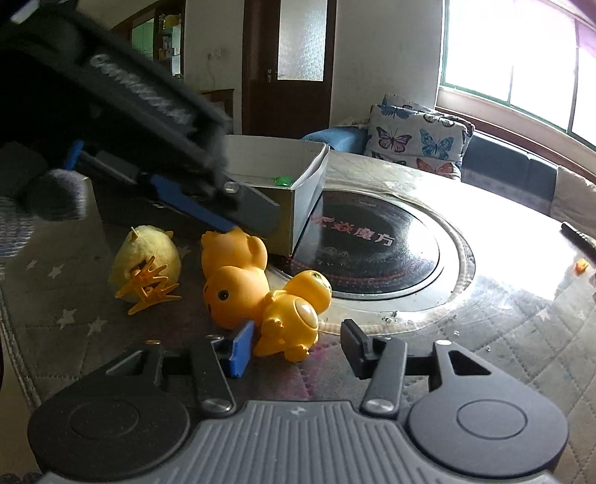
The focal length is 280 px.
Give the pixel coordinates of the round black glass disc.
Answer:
(373, 249)

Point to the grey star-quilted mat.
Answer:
(67, 320)

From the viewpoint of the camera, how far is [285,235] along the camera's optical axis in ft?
0.825

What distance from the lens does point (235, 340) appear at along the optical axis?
0.096 m

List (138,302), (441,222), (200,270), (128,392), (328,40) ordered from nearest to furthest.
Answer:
1. (128,392)
2. (138,302)
3. (200,270)
4. (441,222)
5. (328,40)

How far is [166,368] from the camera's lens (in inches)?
3.10

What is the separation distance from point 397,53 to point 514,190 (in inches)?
48.20

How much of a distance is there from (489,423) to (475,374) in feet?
0.090

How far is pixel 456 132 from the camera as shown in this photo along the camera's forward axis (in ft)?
4.227

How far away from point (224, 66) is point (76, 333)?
267.3 centimetres

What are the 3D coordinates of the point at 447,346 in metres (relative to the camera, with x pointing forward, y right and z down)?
(0.081, 0.051, 0.030)

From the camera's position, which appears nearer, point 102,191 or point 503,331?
point 503,331

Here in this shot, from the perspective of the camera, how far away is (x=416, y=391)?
15.3 centimetres

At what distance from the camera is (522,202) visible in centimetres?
134.2

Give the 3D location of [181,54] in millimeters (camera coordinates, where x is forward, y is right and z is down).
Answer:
(2115, -1213, -2114)

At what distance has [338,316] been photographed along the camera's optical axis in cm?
20.9

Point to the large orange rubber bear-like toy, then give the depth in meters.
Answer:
(233,279), 0.170 meters

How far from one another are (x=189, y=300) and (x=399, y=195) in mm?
352

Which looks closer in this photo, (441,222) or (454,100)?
(441,222)

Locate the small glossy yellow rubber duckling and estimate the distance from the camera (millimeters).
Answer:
(294, 316), 157 millimeters

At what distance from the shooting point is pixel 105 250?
0.859 ft
